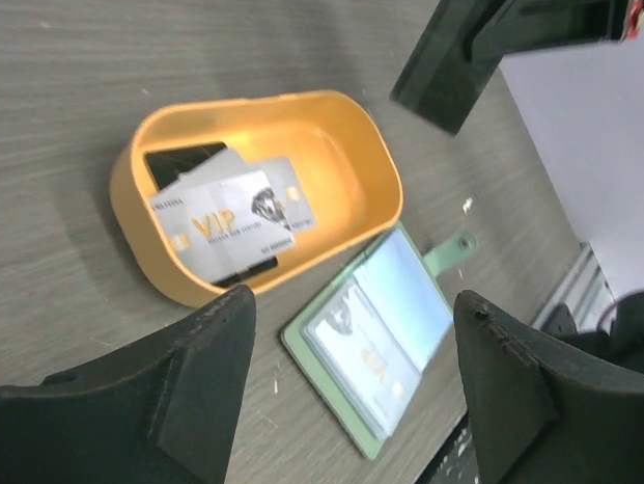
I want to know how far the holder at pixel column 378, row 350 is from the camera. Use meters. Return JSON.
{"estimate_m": 0.306}

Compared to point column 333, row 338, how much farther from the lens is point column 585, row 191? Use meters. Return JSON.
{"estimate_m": 0.377}

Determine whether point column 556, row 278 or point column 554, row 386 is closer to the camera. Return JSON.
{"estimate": "point column 554, row 386"}

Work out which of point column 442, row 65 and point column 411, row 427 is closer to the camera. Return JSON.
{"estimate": "point column 442, row 65"}

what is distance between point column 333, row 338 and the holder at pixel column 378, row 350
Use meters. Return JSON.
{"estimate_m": 0.040}

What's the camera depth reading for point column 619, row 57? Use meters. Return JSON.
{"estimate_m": 0.580}

